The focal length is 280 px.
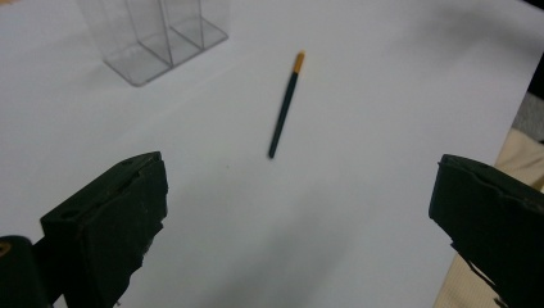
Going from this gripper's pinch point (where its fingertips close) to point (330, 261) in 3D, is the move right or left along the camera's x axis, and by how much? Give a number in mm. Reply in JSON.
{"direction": "right", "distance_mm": 32}

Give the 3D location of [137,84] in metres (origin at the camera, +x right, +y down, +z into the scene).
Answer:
(-0.128, -0.067, 0.264)

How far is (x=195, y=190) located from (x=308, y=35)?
24.5 centimetres

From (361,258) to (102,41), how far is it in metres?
0.286

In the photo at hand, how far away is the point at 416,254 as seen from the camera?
21.0cm

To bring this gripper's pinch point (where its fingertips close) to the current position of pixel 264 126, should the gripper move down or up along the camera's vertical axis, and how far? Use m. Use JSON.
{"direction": "up", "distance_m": 0.033}

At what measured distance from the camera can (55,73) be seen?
0.857ft

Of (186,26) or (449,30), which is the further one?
(449,30)

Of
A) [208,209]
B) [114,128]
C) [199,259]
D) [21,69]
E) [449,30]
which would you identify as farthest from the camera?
[449,30]

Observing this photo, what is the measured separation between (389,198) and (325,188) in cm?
5.6

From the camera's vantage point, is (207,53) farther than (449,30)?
No

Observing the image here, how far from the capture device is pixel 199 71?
0.288 meters

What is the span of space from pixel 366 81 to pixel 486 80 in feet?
0.544

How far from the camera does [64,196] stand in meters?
0.199

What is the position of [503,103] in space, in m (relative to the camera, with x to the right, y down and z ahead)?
(0.271, -0.060, 0.324)

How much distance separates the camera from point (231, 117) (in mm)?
259

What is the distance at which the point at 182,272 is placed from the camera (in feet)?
0.597

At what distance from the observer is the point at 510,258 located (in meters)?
0.065

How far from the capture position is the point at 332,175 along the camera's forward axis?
238 millimetres

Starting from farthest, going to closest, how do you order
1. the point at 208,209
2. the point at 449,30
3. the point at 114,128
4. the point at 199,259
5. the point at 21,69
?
1. the point at 449,30
2. the point at 21,69
3. the point at 114,128
4. the point at 208,209
5. the point at 199,259

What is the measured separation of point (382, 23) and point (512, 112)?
193 mm

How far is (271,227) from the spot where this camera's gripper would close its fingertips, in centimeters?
10.5

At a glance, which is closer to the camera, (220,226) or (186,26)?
(220,226)

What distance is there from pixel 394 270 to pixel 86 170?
9.53 inches

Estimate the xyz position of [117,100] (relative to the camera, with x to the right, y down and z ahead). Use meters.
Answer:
(-0.141, -0.049, 0.253)

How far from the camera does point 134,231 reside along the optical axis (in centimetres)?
7.0

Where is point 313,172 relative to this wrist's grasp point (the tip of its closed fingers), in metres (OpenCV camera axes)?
(0.026, 0.008, 0.124)
